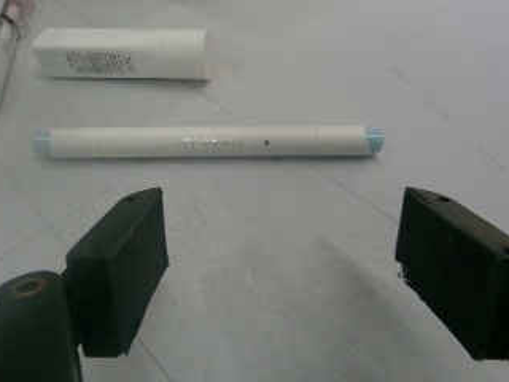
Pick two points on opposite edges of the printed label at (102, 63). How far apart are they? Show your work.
Physical size ≈ 3.5 cm
Endpoints: (69, 63), (134, 63)
Apparent size = 134 − 69 = 65 px
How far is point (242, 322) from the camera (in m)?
0.11
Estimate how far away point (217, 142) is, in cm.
14.5
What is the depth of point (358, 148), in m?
0.15
